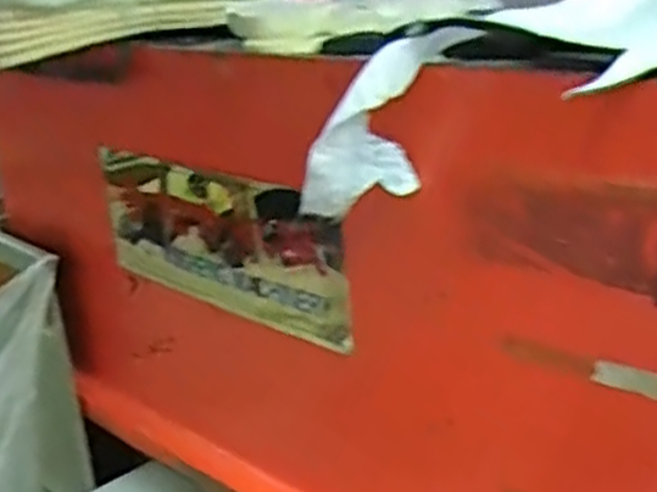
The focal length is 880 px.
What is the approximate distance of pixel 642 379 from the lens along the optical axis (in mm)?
400

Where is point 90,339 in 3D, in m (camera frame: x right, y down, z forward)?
(-0.220, 0.086, 0.820)

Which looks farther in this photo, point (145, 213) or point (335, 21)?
point (145, 213)

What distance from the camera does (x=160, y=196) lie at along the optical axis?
677mm

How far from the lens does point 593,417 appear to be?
0.593 meters

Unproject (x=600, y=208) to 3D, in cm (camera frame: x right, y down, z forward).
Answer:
(12.2, -1.7, 39.1)

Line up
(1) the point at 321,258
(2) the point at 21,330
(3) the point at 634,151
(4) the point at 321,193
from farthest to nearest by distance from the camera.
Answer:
(2) the point at 21,330
(1) the point at 321,258
(4) the point at 321,193
(3) the point at 634,151

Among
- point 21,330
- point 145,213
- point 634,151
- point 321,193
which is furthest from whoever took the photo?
point 21,330

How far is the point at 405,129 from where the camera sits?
44.4 cm

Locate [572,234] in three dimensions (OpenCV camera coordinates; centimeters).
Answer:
(11.3, -0.5, 40.5)

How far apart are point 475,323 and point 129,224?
0.974ft

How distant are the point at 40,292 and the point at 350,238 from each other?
357 mm

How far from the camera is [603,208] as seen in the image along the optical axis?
0.389 meters

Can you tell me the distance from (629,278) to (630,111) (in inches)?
2.92

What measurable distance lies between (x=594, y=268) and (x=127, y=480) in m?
0.537

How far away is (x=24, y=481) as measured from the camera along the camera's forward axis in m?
0.781

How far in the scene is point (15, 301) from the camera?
2.522 ft

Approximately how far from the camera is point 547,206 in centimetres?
41.3

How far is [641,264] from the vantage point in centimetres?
38.3

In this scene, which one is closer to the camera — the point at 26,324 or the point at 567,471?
the point at 567,471

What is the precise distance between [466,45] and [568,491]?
32.9 cm

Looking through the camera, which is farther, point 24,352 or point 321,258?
point 24,352

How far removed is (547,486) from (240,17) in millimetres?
380
